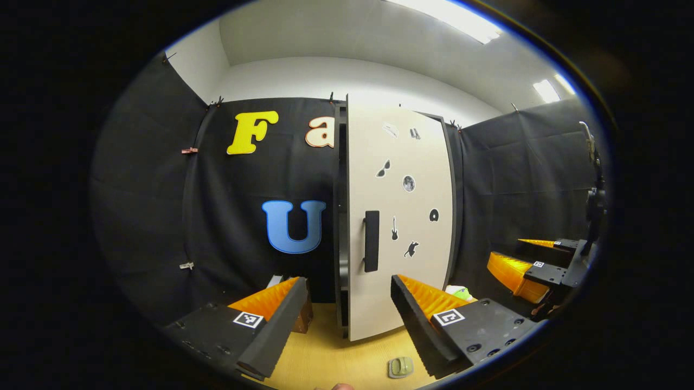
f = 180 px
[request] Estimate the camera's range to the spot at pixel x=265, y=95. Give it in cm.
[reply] 87.6 cm
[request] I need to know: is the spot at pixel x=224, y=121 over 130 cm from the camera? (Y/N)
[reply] N
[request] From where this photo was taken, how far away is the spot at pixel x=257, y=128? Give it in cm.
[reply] 82.9 cm
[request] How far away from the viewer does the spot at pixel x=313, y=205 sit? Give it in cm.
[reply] 87.2 cm
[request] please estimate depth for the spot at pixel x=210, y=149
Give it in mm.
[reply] 743 mm
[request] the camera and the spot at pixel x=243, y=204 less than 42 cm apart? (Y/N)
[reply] N
